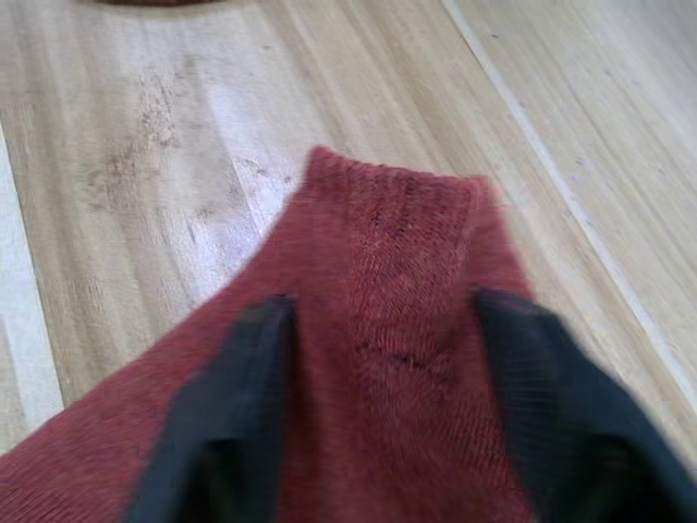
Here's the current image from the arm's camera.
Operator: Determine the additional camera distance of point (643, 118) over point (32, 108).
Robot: It's 32 mm farther away.
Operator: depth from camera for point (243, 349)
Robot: Around 74 mm.
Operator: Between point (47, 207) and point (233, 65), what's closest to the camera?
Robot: Pretty sure it's point (47, 207).
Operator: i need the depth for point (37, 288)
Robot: 113 mm or so.
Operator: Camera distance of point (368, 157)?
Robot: Point (368, 157) sits about 142 mm away.
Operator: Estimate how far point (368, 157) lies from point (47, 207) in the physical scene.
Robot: Straight line: 97 mm.
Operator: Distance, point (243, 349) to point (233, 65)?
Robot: 109 mm or so.
